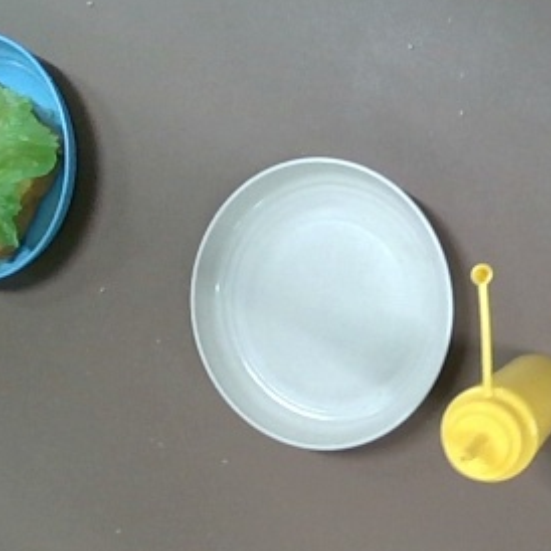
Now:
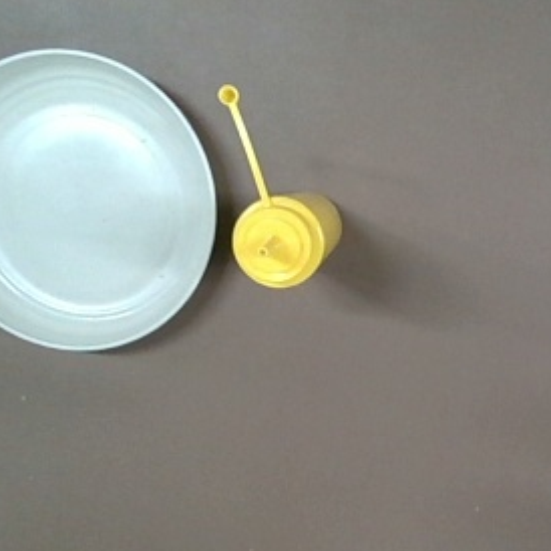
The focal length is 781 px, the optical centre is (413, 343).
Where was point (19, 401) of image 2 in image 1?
[221, 463]
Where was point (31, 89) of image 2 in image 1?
[314, 189]
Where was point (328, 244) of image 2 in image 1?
[546, 429]
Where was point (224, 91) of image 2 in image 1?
[478, 269]
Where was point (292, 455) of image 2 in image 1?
out of view
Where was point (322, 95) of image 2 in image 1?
out of view
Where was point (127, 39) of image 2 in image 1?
[414, 161]
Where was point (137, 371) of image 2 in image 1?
[330, 473]
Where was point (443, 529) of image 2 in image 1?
out of view
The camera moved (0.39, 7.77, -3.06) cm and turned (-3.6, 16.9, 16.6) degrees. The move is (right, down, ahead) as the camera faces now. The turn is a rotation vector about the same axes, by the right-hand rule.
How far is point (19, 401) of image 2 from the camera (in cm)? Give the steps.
Same point in image 1: (221, 463)
Lens distortion: small
With the camera's turn undone = (221, 463) rotated by (3.6, -16.9, -16.6) degrees = (-1, 516)
Parallax in y = 516 - 401 = 115 px
Pixels from centre = 516 - 343 = 173 px
Depth = (focal length · move down - pixels from centre · move ahead) / parallax = (781 · 7.77 - 173 · (-3.06)) / 115 = (6068.37 - (-529.38)) / 115 = 6597.75 / 115 = 57.4 cm
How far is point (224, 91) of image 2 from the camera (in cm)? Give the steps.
Same point in image 1: (478, 269)
Lens distortion: small
With the camera's turn undone = (478, 269) rotated by (3.6, -16.9, -16.6) degrees = (215, 235)
Parallax in y = 235 - 91 = 144 px
Pixels from centre = 235 - 343 = -108 px
Depth = (focal length · move down - pixels from centre · move ahead) / parallax = (781 · 7.77 - (-108) · (-3.06)) / 144 = (6068.37 - 330.48) / 144 = 5737.89 / 144 = 39.8 cm
